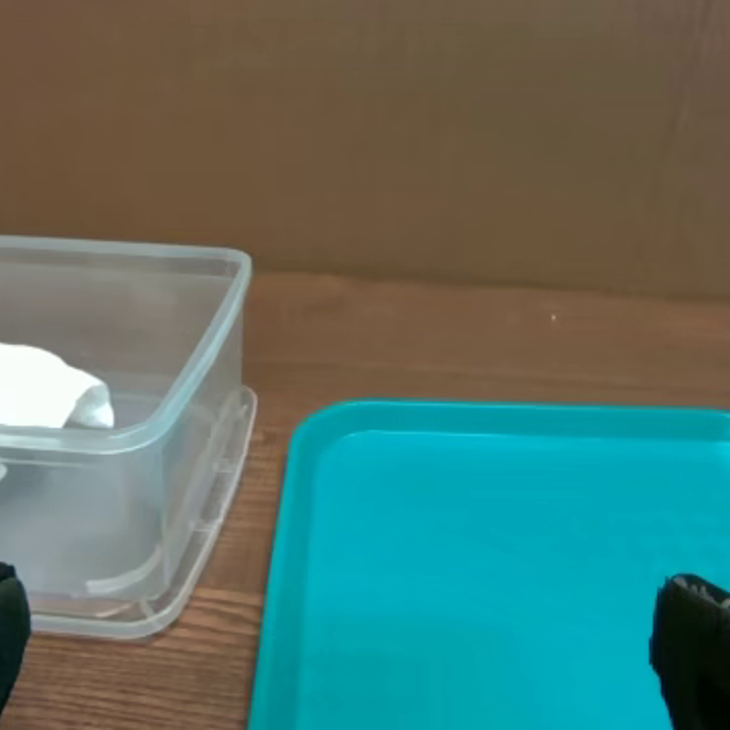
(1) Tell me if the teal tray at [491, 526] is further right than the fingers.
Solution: Yes.
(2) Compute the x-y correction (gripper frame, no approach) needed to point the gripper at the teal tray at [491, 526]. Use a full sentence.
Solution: The sideways and vertical offset from the gripper's axis to the teal tray at [491, 526] is 3.0 in right and 5.8 in down.
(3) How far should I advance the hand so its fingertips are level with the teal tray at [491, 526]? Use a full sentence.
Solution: Measured along the approach axis, the fingertips are short of the teal tray at [491, 526] by 7.7 in.
